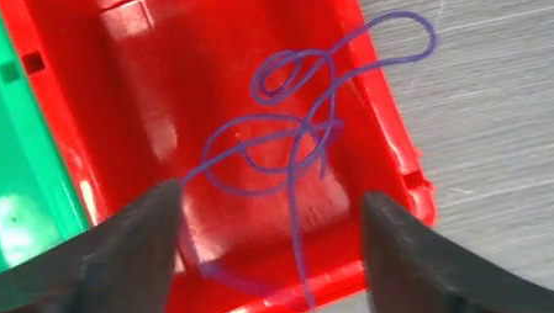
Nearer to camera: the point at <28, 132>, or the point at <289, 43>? The point at <28, 132>
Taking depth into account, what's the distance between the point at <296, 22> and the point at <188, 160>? 8.7 cm
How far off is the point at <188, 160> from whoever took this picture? 26.8 cm
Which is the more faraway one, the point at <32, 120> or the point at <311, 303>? The point at <311, 303>
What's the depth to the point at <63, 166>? 19.1 cm
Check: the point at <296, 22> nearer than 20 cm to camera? No
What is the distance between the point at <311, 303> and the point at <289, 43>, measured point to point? 12.4 cm
